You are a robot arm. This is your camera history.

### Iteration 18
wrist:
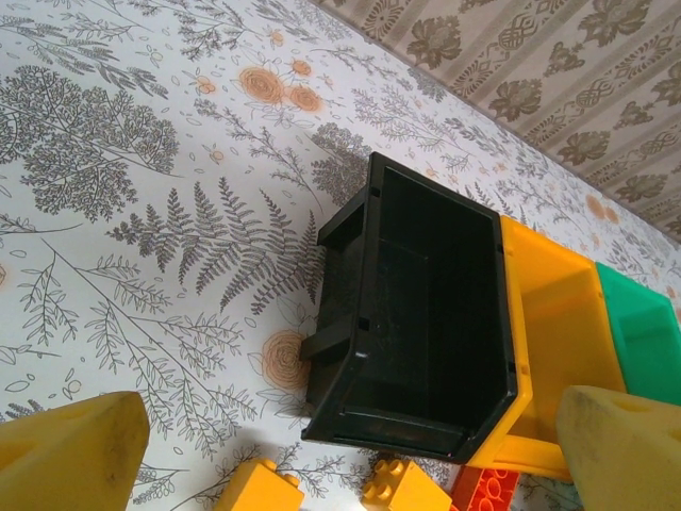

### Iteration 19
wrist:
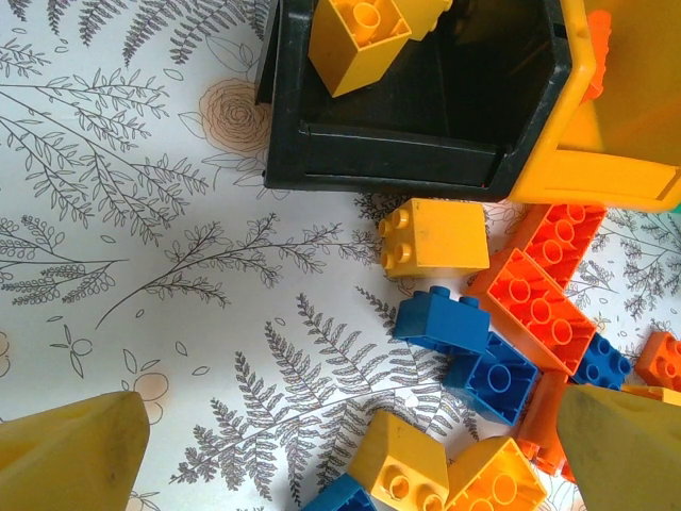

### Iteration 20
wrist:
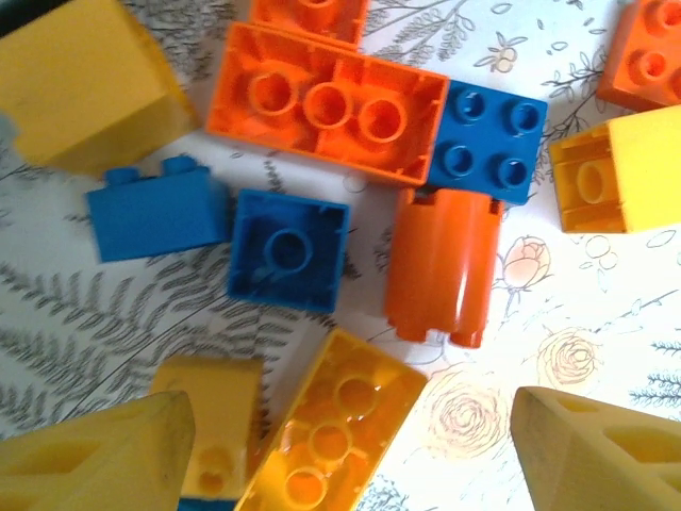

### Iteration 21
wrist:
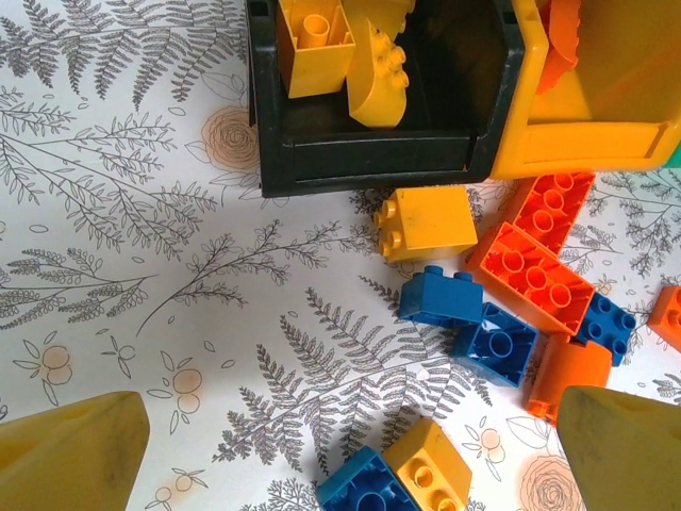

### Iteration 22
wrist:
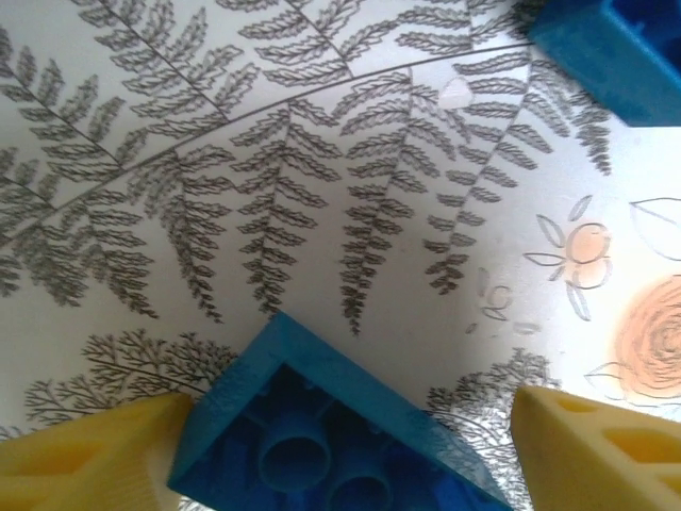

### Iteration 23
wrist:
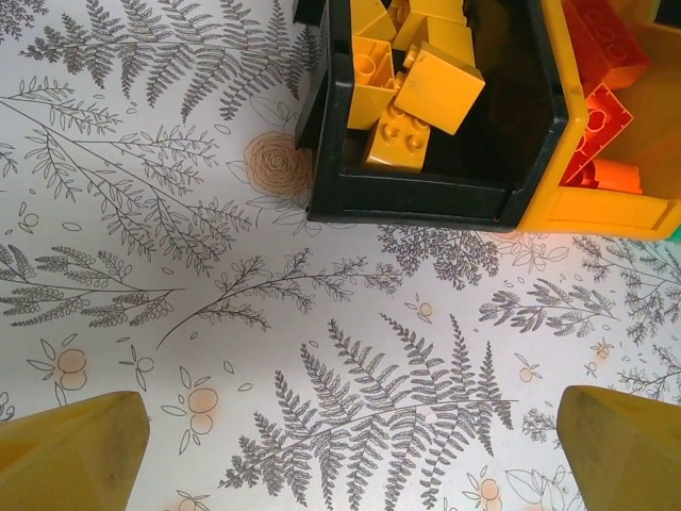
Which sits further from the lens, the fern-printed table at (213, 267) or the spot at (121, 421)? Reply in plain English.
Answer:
It's the fern-printed table at (213, 267).
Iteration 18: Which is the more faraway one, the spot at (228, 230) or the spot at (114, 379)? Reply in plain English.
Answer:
The spot at (228, 230).
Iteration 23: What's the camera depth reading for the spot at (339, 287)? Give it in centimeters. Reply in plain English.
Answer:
Around 22.4 cm.
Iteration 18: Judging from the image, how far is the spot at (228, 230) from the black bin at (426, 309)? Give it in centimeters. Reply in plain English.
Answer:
Somewhere around 17.4 cm.
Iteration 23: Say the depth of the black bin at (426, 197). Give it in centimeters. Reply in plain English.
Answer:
The depth is 20.2 cm.
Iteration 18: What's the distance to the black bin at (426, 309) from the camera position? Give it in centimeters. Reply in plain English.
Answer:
About 35.1 cm.
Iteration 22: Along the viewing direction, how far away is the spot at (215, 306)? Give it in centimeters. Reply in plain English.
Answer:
8.7 cm or so.
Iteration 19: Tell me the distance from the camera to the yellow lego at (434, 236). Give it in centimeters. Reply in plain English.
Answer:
Around 18.6 cm.
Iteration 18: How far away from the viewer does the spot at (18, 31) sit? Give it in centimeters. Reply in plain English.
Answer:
It's 27.3 cm away.
